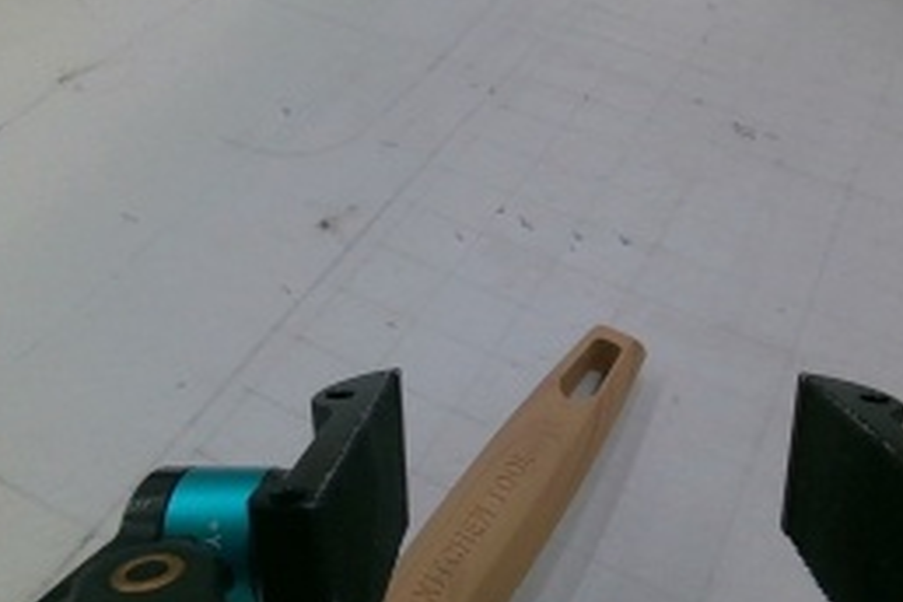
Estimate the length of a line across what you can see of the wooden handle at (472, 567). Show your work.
True size ≈ 2.0 cm
Edges: (423, 533), (509, 593)
Size in the image = √((509 - 423)² + (593 - 533)²) = 105 px
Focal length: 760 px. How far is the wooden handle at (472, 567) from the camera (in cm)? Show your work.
Depth = focal length × true size / size in the image = 760 × 2.0 / 105 = 14.5 cm
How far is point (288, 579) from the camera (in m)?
0.071
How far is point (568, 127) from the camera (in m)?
0.258
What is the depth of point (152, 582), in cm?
6.7
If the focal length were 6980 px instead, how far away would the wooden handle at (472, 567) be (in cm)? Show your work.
Depth = focal length × true size / size in the image = 6980 × 2.0 / 105 = 133.0 cm
